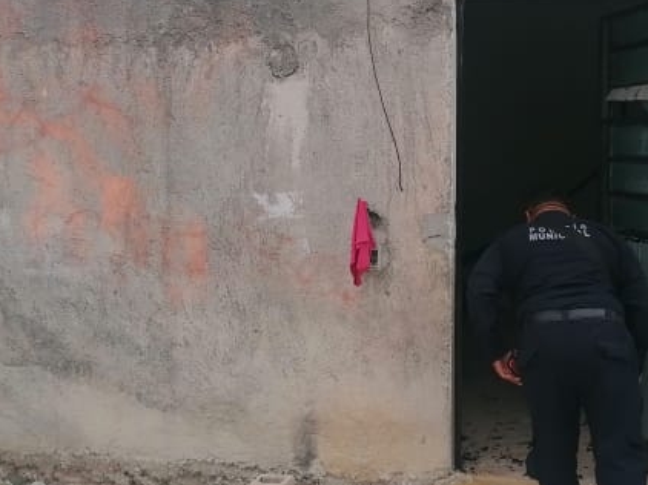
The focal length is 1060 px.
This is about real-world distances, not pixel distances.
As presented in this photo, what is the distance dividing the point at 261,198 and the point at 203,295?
555 mm

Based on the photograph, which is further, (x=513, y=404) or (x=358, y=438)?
(x=513, y=404)

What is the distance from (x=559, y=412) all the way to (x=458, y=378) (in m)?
0.92

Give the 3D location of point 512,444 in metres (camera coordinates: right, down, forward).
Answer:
(1.04, 1.11, 5.86)

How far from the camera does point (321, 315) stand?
5137mm

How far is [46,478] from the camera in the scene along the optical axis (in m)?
5.53

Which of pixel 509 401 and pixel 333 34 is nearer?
pixel 333 34

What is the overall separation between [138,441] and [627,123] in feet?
9.90

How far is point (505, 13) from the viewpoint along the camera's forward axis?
28.7 feet

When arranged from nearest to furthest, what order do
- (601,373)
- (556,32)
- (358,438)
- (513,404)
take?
(601,373) → (358,438) → (513,404) → (556,32)

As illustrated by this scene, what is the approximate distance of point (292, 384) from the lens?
5.20 metres

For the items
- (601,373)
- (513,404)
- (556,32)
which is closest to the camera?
(601,373)

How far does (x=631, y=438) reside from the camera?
4.29 m

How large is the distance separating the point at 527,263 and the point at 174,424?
1.97 metres

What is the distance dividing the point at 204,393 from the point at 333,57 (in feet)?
5.75

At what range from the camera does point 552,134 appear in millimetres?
9010

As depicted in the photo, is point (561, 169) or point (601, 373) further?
point (561, 169)

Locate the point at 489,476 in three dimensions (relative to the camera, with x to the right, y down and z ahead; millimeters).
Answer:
(789, 1109, 5069)

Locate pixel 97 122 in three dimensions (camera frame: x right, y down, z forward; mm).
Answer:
(-1108, -599, 5329)

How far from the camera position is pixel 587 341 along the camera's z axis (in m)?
4.28

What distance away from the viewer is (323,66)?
16.5 ft

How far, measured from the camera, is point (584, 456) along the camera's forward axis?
5.61 metres

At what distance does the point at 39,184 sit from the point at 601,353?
2.88 m
